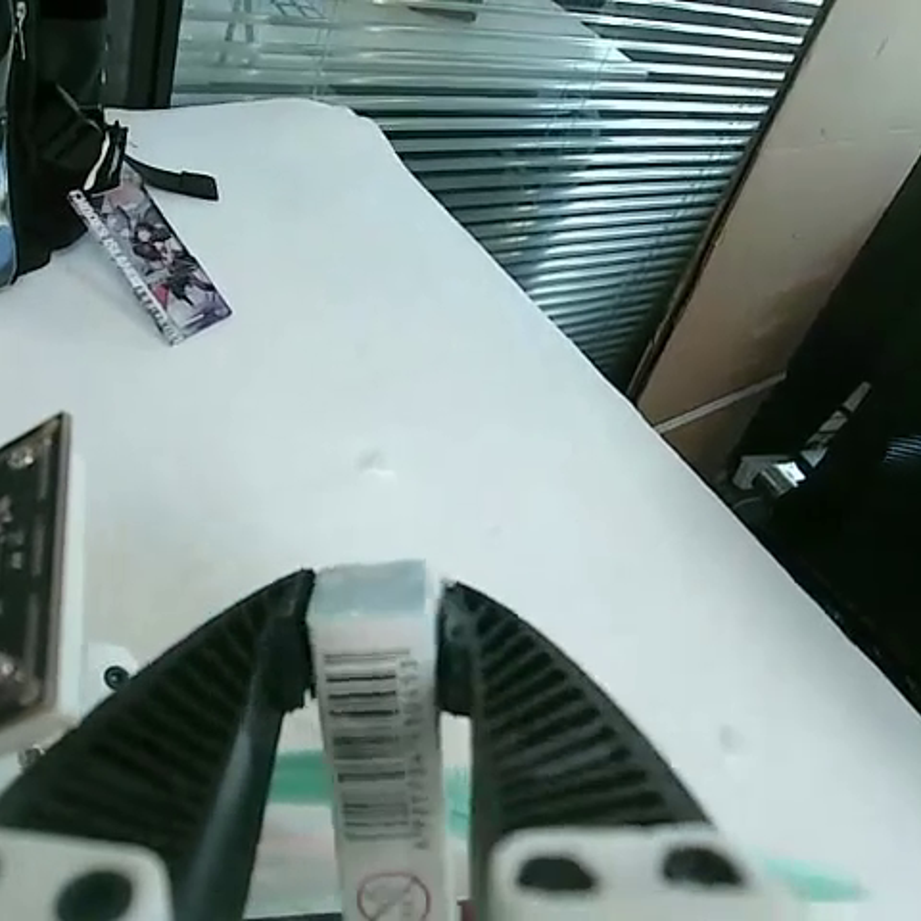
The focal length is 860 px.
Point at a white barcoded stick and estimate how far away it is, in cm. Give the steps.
Position in the image: (377, 745)
Edge pixels: (324, 744), (439, 740)
Apparent span = √((439 - 324)² + (744 - 740)²) = 115 px
Actual span ≈ 1.7 cm
Distance from the camera = focal length · actual span / apparent span = 860 · 1.7 / 115 = 12.7 cm
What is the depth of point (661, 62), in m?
0.963
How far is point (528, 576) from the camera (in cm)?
45.6
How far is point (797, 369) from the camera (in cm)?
155.9
